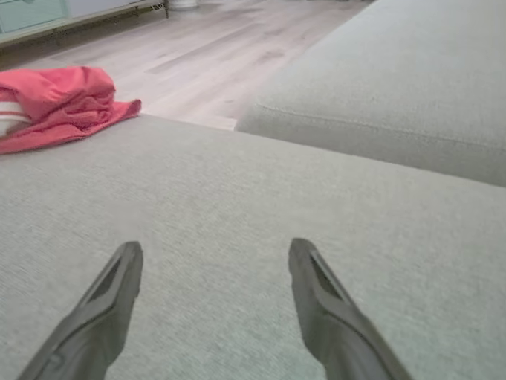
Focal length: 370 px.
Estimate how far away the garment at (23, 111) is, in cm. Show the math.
Physical span ~ 8.0 cm
Opposite edges: (15, 69), (30, 149)
Span in pixels = sqrt((30 - 15)**2 + (149 - 69)**2) = 81 px
Distance from the camera = focal length * physical span / span in pixels = 370 * 8.0 / 81 = 36.5 cm
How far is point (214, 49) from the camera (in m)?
2.064
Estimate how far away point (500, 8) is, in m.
0.827
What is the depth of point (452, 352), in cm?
15.7
